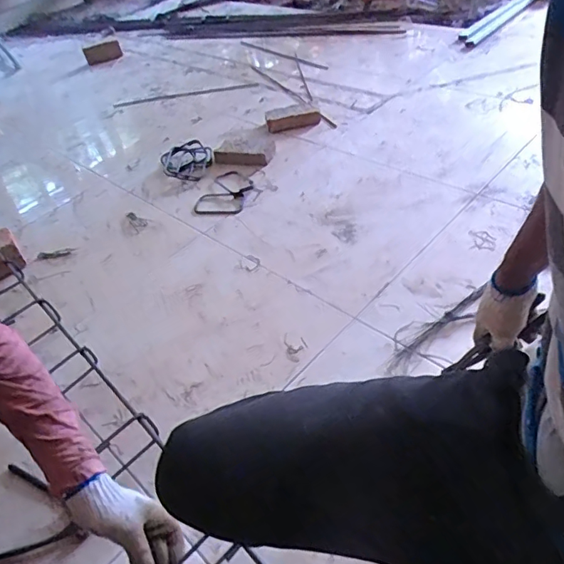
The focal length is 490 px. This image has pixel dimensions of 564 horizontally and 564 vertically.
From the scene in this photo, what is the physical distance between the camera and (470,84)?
164.6 cm

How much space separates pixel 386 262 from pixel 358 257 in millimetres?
64

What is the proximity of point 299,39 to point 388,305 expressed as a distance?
1710 mm

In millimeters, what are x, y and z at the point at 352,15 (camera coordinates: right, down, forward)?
(351, -1323, 2437)

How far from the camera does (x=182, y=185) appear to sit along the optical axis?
1.427 m

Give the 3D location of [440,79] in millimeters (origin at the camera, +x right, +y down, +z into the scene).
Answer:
(555, -709, 1720)

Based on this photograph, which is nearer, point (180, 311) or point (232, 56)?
point (180, 311)

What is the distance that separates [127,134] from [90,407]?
1061mm

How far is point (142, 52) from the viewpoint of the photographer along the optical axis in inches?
80.41

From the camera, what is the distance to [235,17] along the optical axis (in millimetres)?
2478

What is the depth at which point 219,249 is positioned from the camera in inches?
47.50

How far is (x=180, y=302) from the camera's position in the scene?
3.581 ft

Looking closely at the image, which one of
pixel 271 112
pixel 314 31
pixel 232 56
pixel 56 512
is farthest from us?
pixel 314 31

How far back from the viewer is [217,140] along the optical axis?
5.126 feet

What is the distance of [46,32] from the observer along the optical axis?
188.4cm

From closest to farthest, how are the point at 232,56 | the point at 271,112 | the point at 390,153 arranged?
the point at 390,153
the point at 271,112
the point at 232,56

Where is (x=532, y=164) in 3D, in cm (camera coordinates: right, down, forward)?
(64.0, -30.0, 125.0)

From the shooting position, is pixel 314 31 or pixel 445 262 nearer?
pixel 445 262

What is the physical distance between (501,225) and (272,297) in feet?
1.777

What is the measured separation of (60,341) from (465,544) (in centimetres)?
85.7

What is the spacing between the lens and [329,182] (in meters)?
1.379

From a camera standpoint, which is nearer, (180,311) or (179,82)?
(180,311)

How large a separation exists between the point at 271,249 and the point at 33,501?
70.5 cm
